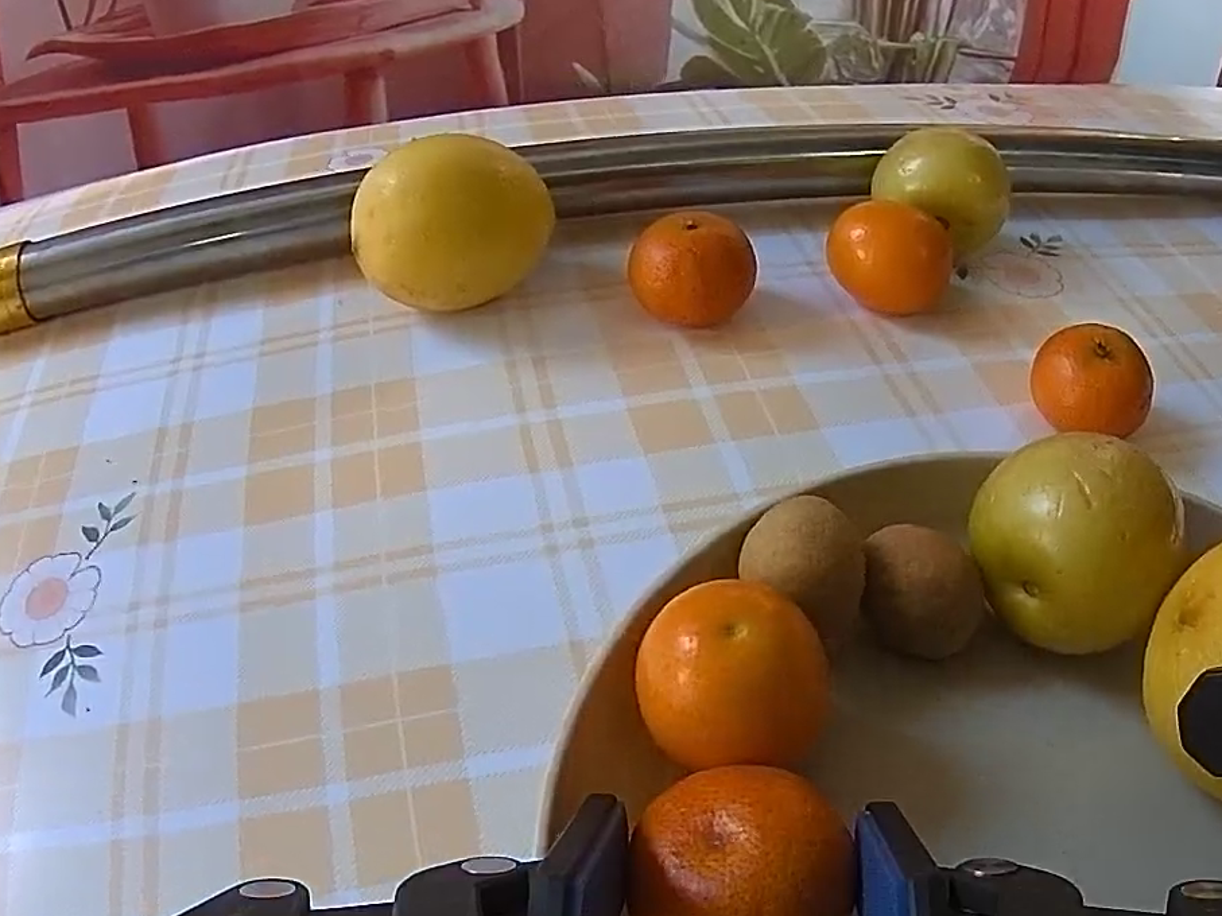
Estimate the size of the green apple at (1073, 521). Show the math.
Real size ≈ 4.5 cm
Edge pixels: (1043, 439), (1119, 644)
Apparent size = √((1119 − 1043)² + (644 − 439)²) = 219 px
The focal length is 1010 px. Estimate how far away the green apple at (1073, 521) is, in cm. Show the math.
Distance from the camera = focal length × real size / apparent size = 1010 × 4.5 / 219 = 20.8 cm
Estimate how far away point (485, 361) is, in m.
0.28
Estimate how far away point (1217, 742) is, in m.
0.16
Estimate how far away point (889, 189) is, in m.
0.32
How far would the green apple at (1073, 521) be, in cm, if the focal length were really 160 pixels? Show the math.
Distance from the camera = focal length × real size / apparent size = 160 × 4.5 / 219 = 3.3 cm
